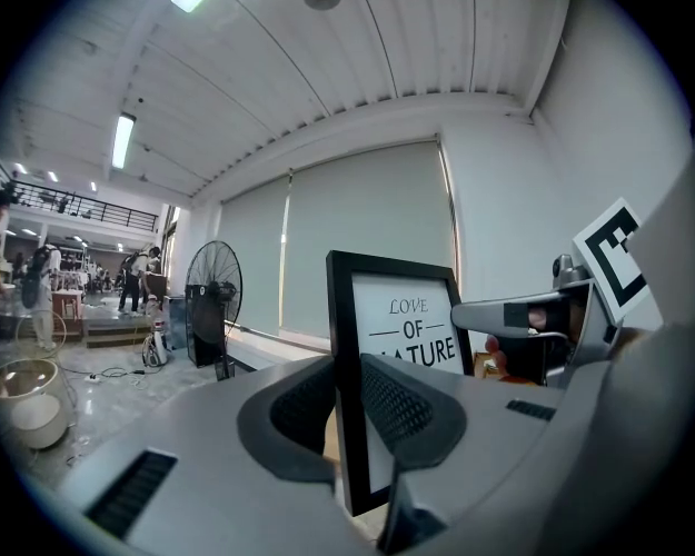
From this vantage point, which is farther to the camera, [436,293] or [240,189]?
[240,189]

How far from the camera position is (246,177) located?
236.5 cm

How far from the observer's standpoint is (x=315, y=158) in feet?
6.593

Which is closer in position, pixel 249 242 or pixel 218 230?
pixel 249 242

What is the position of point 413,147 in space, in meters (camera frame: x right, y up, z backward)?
(0.762, 1.525, -1.584)

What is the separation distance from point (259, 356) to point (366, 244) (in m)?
2.007

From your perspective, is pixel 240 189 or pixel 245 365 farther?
pixel 240 189

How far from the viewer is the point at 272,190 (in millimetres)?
2354

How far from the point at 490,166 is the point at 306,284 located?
231.9 cm

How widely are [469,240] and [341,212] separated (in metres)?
1.359

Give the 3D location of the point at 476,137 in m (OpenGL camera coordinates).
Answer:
(1.276, 1.392, -1.107)

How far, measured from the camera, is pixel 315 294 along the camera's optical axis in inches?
77.75

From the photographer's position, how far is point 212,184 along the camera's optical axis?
2.658 meters

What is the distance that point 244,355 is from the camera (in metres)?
2.158

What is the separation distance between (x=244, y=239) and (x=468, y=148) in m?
3.300

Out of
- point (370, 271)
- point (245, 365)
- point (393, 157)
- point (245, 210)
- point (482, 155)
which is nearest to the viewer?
point (370, 271)

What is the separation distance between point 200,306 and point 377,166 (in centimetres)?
231.9

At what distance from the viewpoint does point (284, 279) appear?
7.123 feet

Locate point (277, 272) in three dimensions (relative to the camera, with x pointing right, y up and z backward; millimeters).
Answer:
(-969, 67, -2232)

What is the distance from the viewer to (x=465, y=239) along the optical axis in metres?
1.195

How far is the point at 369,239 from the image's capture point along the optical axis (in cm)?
174.7

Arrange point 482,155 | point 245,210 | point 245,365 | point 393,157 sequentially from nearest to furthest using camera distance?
point 482,155, point 393,157, point 245,365, point 245,210

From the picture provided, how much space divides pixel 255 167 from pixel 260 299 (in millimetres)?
2096
